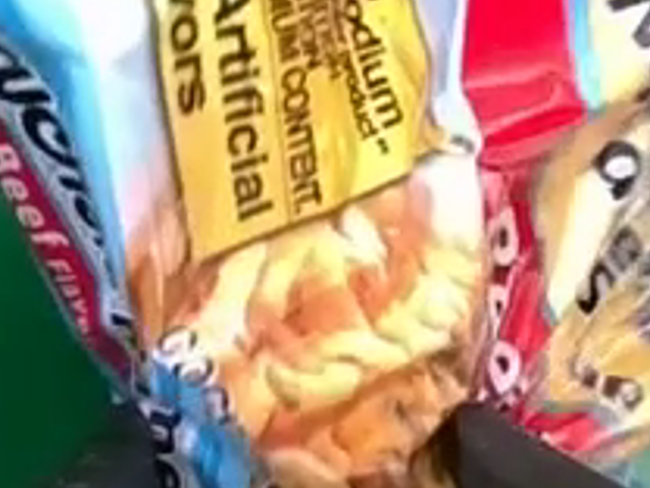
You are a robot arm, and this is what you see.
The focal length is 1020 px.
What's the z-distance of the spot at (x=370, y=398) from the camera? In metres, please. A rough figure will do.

0.09 metres

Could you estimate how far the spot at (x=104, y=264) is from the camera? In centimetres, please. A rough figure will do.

9 centimetres

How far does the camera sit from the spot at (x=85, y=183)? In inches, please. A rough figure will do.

3 inches

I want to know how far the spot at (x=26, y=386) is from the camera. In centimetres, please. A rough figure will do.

11 centimetres

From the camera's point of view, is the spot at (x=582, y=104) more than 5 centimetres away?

yes

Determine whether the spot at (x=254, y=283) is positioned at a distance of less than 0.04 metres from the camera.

no

